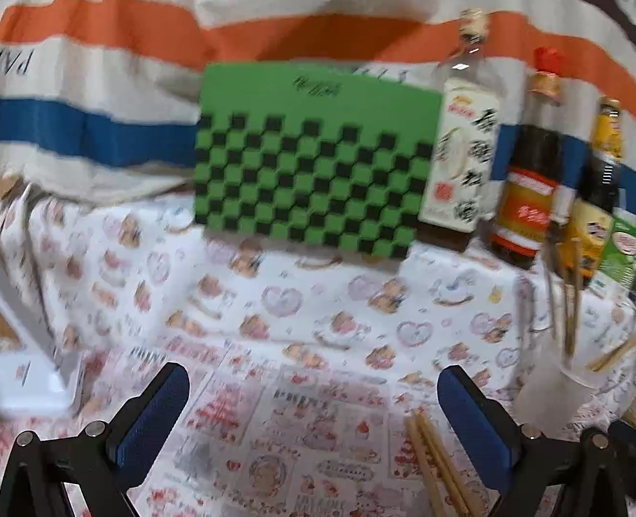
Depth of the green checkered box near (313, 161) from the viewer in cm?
Its depth is about 20.0 cm.

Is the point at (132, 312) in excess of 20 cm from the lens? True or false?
true

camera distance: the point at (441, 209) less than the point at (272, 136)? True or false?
false

